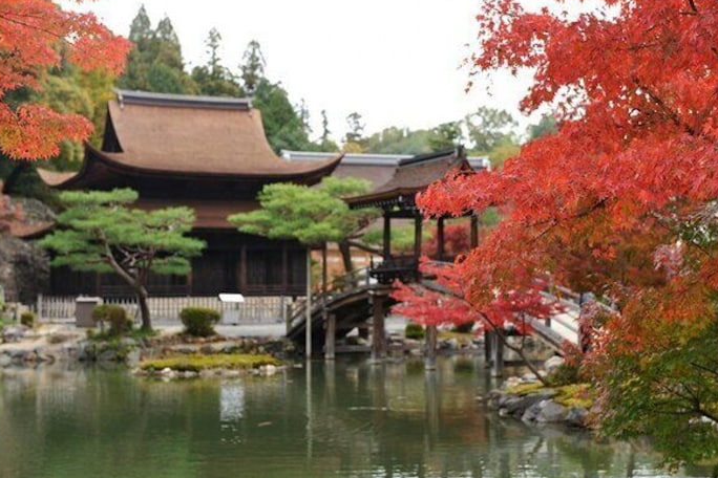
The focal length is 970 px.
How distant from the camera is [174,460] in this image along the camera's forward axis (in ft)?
41.1

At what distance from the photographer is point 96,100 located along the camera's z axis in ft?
149

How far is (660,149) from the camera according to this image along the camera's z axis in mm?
5001

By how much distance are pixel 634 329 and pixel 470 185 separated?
161 centimetres

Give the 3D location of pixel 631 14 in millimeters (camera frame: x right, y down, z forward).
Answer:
(1728, -1428, 6109)

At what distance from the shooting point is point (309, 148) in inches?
2279

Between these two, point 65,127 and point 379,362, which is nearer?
point 65,127

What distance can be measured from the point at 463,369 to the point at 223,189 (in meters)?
12.6

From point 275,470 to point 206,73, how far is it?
52277 mm

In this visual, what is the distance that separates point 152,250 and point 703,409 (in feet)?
72.6

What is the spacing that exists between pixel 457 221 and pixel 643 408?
2616cm

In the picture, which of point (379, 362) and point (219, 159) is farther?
point (219, 159)

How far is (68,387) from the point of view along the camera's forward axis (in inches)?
828

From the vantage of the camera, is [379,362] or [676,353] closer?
[676,353]

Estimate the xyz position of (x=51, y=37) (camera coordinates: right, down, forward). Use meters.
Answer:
(-2.25, -1.48, 7.16)

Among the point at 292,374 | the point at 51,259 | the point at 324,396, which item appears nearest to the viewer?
the point at 324,396

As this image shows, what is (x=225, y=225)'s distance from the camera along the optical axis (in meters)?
31.5

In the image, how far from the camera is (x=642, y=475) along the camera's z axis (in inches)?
443

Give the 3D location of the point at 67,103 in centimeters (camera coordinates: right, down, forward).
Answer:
(-1134, -529, 3796)

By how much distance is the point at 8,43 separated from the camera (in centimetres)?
704

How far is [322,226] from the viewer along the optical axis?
86.0ft

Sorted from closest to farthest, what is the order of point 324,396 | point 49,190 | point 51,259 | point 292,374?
1. point 324,396
2. point 292,374
3. point 51,259
4. point 49,190

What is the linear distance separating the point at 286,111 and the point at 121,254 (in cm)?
3019
